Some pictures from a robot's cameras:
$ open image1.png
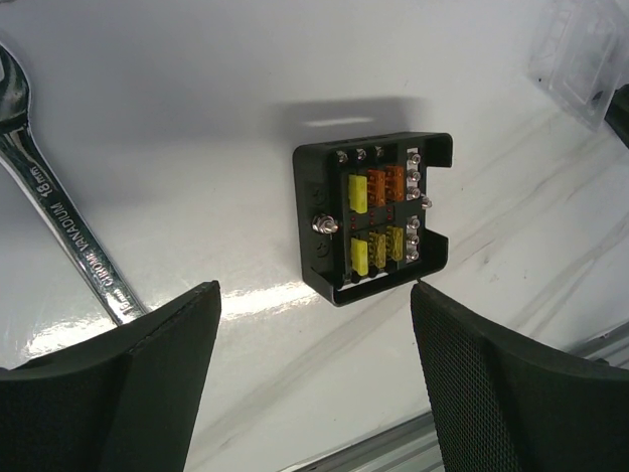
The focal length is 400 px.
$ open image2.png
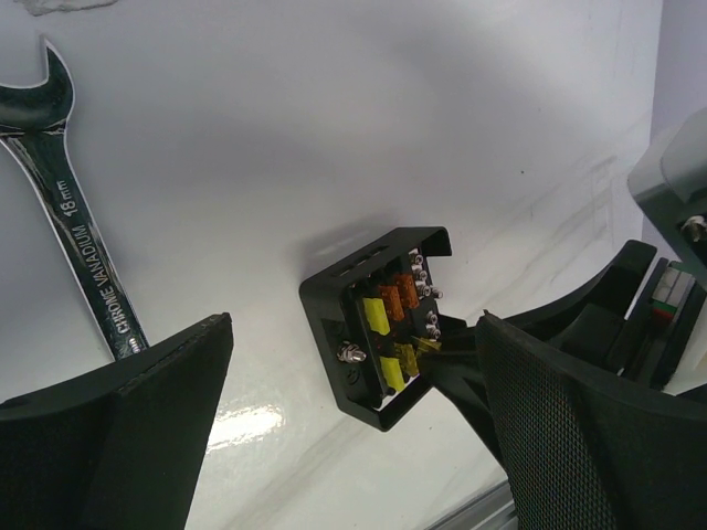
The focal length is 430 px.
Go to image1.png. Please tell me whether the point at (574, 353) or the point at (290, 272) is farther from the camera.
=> point at (574, 353)
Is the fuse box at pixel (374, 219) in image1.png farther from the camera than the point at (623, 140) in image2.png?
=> no
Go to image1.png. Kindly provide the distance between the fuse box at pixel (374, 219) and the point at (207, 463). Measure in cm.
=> 18.1
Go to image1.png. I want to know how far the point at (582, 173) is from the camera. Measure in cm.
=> 36.3
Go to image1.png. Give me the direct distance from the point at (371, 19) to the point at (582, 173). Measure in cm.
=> 27.1
